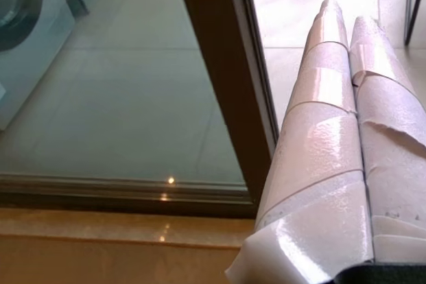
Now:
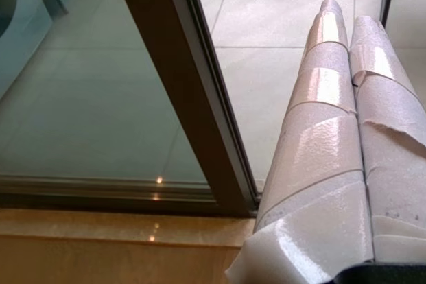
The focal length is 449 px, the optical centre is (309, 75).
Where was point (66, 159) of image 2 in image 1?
[102, 160]
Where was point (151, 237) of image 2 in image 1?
[185, 239]
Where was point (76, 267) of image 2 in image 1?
[111, 269]
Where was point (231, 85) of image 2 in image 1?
hidden
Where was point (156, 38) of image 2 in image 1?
[210, 39]
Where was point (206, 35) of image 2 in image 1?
[257, 35]
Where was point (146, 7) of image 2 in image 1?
[204, 7]
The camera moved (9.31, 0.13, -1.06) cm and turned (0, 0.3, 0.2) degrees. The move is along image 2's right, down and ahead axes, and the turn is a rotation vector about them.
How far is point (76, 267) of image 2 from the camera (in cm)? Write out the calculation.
Same point in image 1: (111, 269)
Lens distortion: small
Without the rotation = (111, 269) rotated by (0, -0.3, -0.2) degrees = (109, 270)
Disparity in x = 109 - 76 = 33 px
Pixels from centre = 109 - 309 = -200 px
Depth = (focal length * move right - pixels from centre * move ahead) / disparity = (449 * 9.31 - (-200) * (-1.06)) / 33 = (4180.19 - 212) / 33 = 3968.19 / 33 = 120.2 cm
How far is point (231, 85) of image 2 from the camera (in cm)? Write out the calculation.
Same point in image 1: hidden, so can't triangulate
Depth ≈ 165.6 cm
